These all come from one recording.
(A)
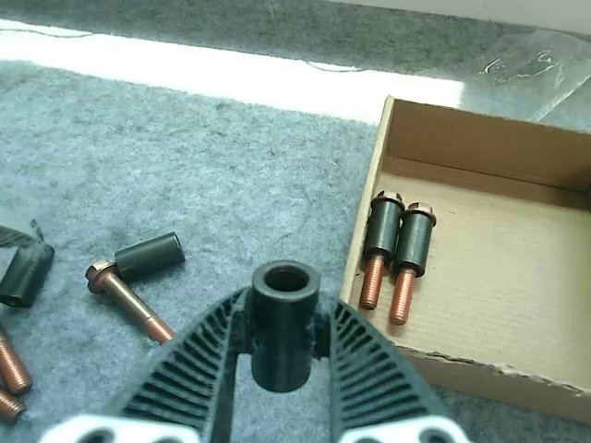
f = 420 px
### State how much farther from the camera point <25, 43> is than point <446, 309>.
approximately 133 millimeters

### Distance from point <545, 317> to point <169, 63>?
approximately 333 millimeters

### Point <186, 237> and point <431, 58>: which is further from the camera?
point <431, 58>

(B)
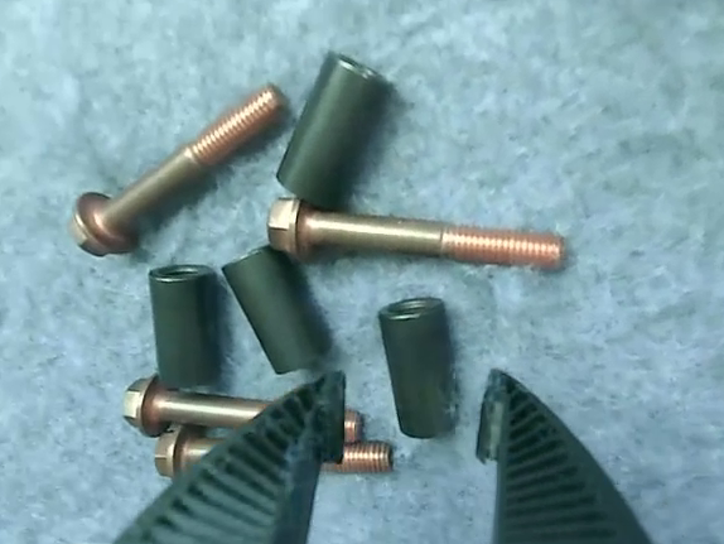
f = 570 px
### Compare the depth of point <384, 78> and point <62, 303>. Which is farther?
point <62, 303>

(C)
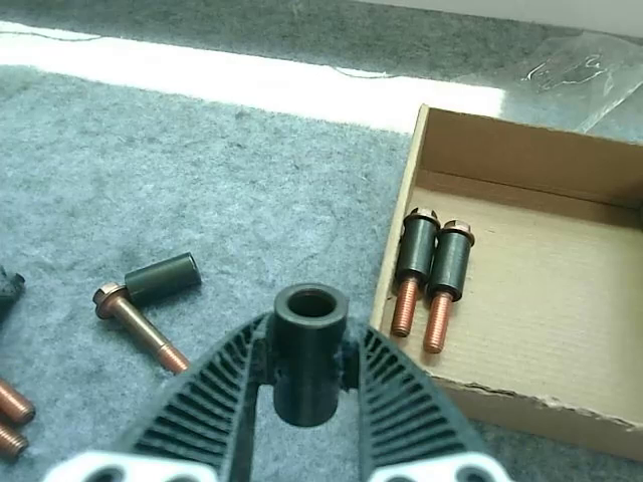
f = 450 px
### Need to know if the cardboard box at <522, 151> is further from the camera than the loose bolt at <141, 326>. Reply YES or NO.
YES

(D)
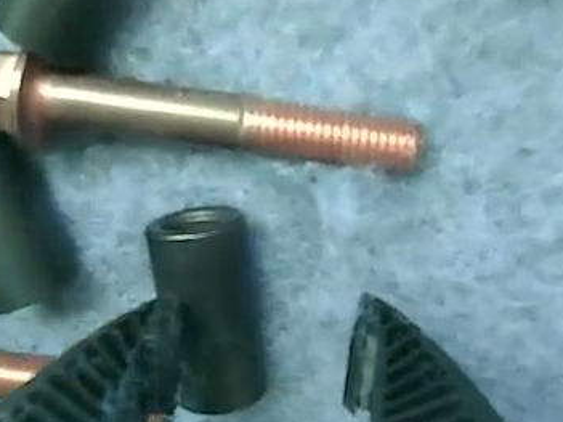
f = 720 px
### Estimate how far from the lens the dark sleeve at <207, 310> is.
approximately 125 millimeters

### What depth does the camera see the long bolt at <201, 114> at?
approximately 120 millimeters

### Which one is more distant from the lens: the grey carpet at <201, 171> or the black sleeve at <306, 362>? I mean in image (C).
the grey carpet

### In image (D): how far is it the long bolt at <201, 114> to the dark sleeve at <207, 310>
approximately 34 millimeters

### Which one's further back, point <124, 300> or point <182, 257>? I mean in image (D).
point <124, 300>

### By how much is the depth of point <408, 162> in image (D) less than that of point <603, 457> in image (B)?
30 millimeters

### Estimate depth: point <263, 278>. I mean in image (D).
approximately 136 millimeters

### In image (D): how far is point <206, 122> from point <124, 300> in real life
approximately 44 millimeters

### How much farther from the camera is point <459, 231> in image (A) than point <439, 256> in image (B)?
116 millimeters

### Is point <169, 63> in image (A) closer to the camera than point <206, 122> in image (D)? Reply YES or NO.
NO

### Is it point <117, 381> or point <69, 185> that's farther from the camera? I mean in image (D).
point <69, 185>

